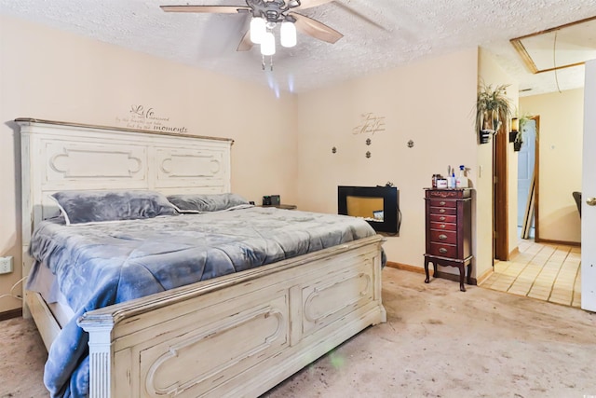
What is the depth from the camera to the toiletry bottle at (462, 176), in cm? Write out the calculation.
Opposite edges: (461, 164), (462, 188)
Physical span across the line of sight: about 24.2 cm
Span in the image = sqrt((462 - 461)^2 + (188 - 164)^2) = 24 px
Focal length: about 320 px
Distance = focal length * physical span / span in the image = 320 * 24.2 / 24 = 322.7 cm
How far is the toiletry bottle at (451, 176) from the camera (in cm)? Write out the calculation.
Opposite edges: (450, 165), (450, 188)
Physical span across the line of sight: about 24.1 cm
Span in the image = 188 - 165 = 23 px
Distance = focal length * physical span / span in the image = 320 * 24.1 / 23 = 335.3 cm
